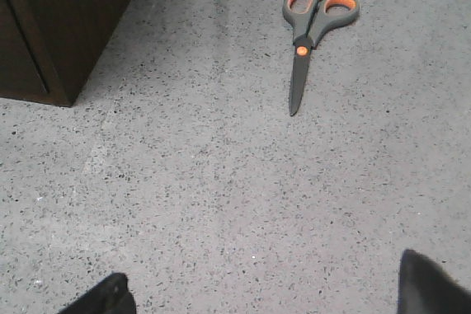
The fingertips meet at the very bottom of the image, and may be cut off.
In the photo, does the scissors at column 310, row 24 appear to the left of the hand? No
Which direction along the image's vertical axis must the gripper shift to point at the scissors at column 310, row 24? Up
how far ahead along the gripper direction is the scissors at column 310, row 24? About 355 millimetres
